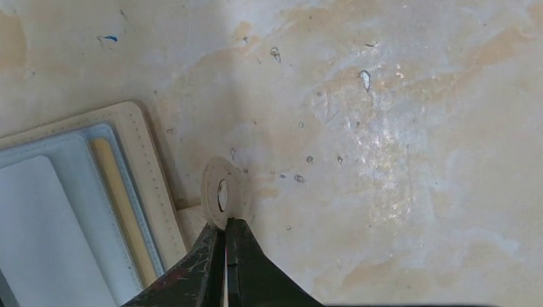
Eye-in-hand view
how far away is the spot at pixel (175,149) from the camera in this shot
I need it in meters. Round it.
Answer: 0.15
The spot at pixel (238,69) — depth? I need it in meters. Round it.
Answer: 0.14
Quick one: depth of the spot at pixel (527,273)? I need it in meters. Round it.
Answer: 0.16
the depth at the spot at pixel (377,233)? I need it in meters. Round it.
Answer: 0.16
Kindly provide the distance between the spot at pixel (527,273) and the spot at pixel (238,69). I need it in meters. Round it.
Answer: 0.13
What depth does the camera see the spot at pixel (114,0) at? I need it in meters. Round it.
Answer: 0.14
